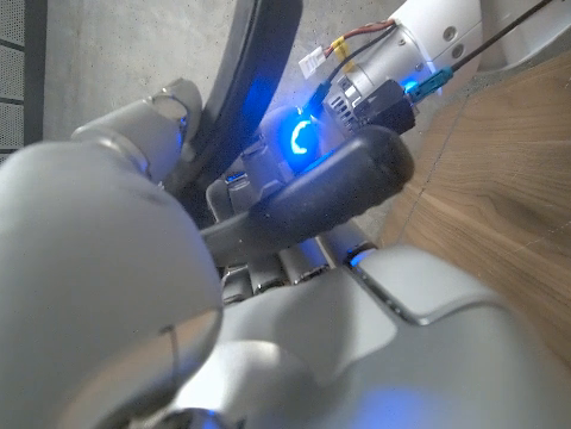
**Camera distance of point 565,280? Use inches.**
9.4

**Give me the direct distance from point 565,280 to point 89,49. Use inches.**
55.8

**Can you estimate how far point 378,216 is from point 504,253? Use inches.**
22.4

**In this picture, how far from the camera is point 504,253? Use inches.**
12.5

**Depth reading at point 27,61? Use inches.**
40.3

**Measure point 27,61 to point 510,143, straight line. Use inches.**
62.2

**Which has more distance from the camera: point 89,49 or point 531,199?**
point 89,49

